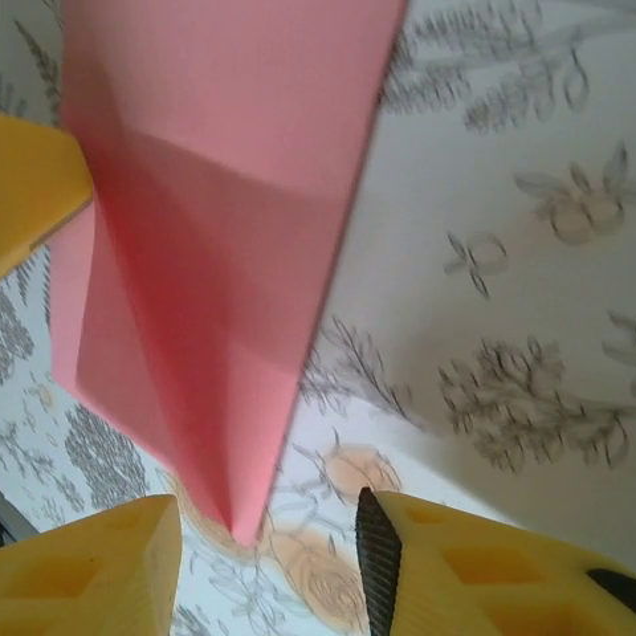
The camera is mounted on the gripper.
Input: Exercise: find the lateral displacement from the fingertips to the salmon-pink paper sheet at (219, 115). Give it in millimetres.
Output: 11 left
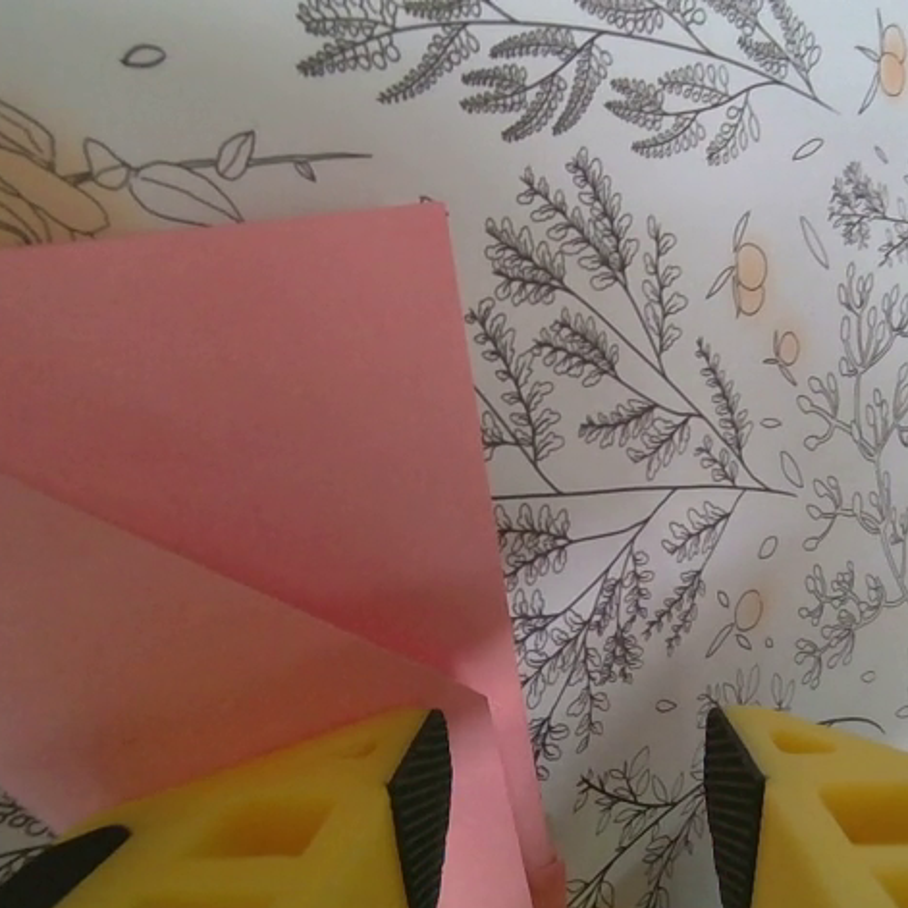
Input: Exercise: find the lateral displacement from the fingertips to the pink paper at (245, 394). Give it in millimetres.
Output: 38 left
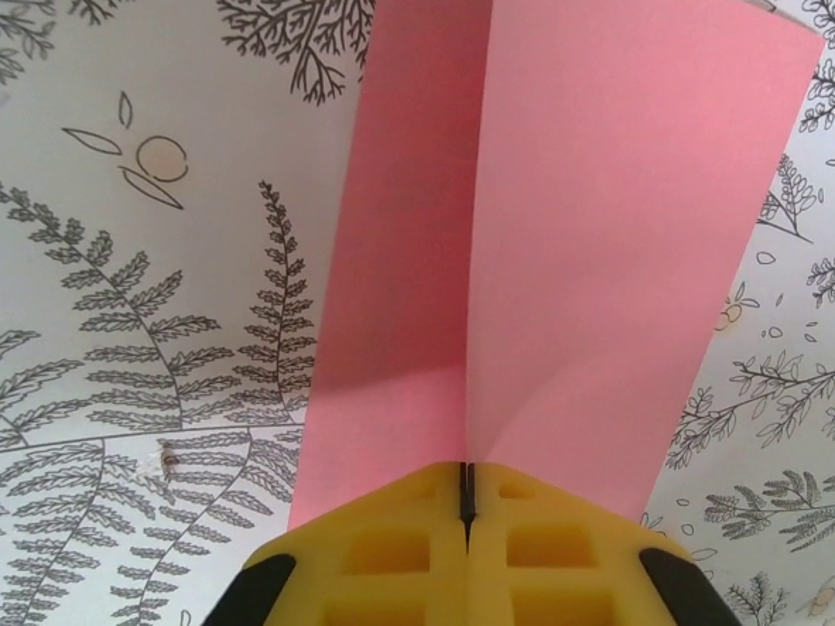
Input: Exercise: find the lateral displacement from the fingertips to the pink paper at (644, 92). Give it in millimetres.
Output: 36 right
